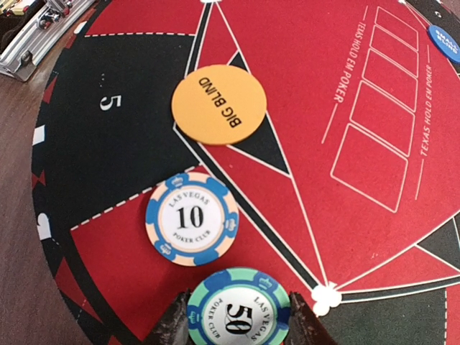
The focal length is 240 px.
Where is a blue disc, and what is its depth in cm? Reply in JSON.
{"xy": [192, 219], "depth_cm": 9.9}
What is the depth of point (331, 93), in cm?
12.9
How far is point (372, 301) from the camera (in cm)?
10.2
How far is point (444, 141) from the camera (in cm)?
12.7
